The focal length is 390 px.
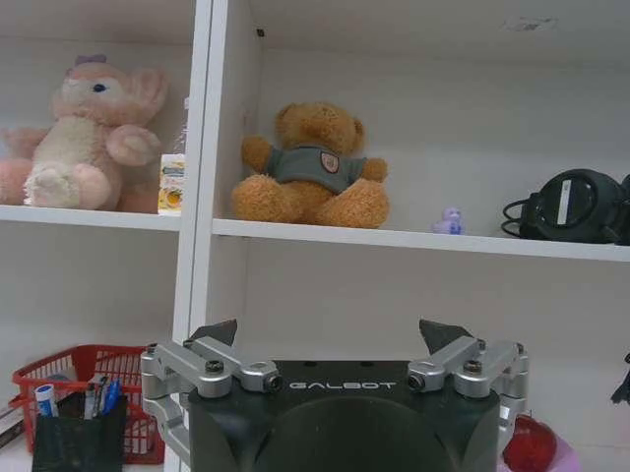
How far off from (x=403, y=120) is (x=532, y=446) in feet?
1.801

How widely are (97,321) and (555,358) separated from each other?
82.6cm

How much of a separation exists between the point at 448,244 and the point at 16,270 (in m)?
0.749

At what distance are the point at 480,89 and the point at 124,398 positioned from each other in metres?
0.745

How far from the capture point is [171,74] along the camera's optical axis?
69.6 centimetres

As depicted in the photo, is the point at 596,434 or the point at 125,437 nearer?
the point at 125,437

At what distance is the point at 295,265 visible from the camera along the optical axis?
2.267 feet

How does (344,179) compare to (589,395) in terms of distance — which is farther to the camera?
(589,395)

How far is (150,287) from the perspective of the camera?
69.7 centimetres

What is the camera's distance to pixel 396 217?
2.251ft

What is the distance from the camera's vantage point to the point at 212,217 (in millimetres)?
455

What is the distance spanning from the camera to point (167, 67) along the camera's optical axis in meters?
0.697

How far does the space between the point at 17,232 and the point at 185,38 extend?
46.9cm

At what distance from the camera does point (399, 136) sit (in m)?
0.686

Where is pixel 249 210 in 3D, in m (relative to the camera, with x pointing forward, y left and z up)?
(0.464, 0.073, 0.034)

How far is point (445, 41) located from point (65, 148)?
616 millimetres

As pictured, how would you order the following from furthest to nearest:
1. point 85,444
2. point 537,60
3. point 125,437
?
point 537,60
point 125,437
point 85,444

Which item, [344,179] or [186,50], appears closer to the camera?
[344,179]

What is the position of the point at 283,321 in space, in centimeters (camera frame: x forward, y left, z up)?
(69.3, 4.7, -14.8)

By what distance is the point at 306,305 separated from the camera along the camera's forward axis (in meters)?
0.691

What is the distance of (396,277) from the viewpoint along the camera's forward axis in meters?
0.685

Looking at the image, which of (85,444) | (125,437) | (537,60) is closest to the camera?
(85,444)

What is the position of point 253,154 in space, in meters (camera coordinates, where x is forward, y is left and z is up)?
(0.587, 0.087, 0.128)
